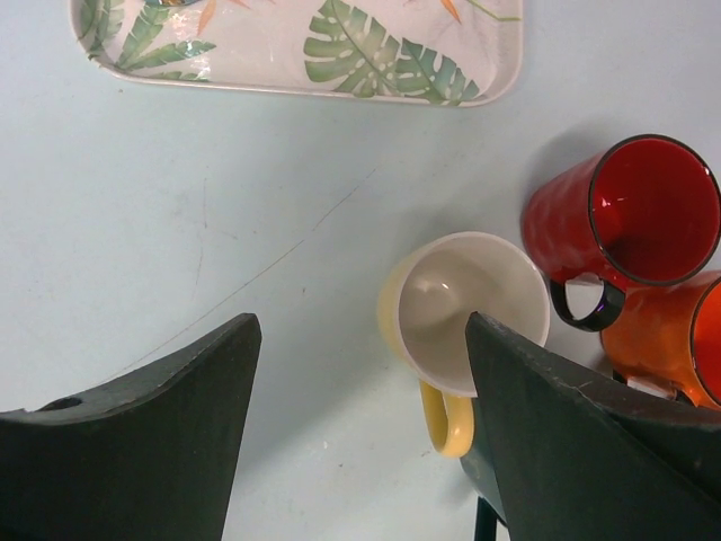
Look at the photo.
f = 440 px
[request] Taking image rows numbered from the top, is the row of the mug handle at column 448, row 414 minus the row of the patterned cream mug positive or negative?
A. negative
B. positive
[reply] B.
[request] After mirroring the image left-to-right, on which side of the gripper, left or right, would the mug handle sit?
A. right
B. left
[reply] B.
